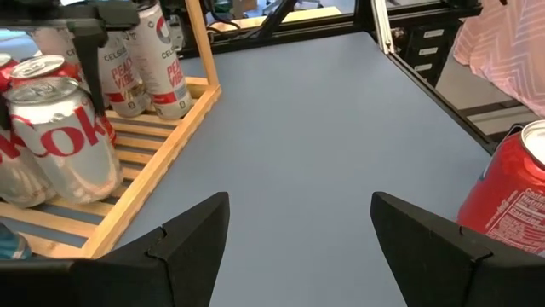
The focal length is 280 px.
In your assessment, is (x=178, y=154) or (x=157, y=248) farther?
(x=178, y=154)

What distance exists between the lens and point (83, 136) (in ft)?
0.838

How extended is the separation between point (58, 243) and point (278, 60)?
43.4cm

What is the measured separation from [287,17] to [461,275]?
0.682m

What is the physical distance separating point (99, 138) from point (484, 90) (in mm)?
2470

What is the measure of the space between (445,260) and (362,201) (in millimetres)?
238

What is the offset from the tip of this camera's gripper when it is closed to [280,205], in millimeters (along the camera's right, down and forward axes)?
(-4, 35, 190)

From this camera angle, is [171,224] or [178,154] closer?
[171,224]

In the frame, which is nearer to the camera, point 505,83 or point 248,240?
point 248,240

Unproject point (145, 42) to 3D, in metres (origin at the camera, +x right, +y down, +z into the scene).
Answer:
(-0.155, -0.135, 0.325)

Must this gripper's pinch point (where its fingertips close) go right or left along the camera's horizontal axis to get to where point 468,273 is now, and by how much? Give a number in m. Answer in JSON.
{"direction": "right", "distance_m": 0.032}

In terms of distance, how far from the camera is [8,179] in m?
0.266

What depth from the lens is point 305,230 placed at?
27.7 centimetres

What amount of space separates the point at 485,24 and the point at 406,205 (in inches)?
106.50

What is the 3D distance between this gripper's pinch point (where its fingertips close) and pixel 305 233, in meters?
0.177

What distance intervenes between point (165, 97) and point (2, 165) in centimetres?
18.5

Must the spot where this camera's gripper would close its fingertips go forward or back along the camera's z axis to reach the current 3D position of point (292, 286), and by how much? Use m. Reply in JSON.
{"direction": "forward", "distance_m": 0.131}

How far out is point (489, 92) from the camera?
198.5 centimetres

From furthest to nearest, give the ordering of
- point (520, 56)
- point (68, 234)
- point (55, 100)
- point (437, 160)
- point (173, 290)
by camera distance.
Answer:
point (520, 56)
point (437, 160)
point (68, 234)
point (55, 100)
point (173, 290)

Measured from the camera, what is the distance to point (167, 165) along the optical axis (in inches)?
13.48

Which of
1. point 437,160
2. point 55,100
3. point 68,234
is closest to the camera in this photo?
point 55,100

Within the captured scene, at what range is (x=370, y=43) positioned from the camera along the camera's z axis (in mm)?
555

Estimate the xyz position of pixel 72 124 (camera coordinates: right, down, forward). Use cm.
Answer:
(-18.1, -2.9, 24.3)

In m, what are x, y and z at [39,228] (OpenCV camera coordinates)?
(-0.253, 0.077, 0.293)

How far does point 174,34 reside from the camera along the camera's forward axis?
53.4 cm

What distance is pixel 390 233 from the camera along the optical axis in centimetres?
9.1

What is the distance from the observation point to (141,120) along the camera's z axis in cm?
41.6
